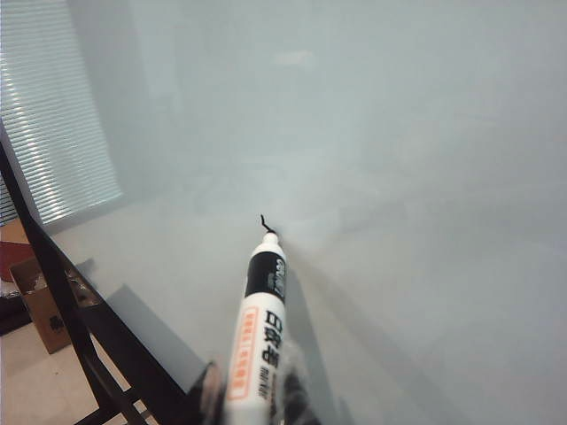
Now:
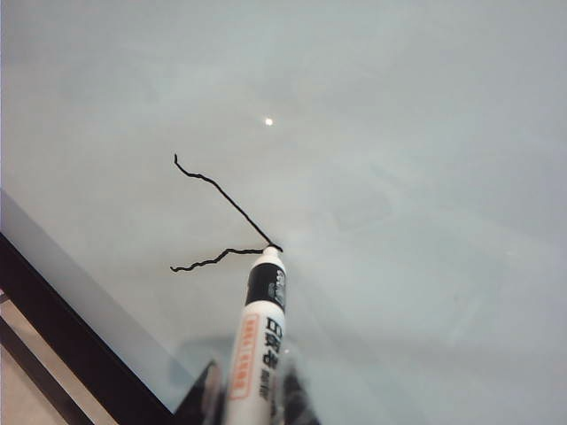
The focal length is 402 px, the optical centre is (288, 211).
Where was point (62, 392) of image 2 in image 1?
out of view
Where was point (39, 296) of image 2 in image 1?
[171, 399]
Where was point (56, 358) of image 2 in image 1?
out of view
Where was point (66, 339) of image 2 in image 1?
out of view
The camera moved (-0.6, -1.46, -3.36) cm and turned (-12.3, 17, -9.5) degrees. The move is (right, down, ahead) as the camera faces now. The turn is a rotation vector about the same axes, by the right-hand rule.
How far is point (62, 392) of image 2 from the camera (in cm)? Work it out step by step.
Match in image 1: out of view, so can't triangulate
Depth: about 37.9 cm
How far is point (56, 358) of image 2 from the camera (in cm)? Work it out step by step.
Match in image 1: out of view, so can't triangulate
Depth: about 39.3 cm
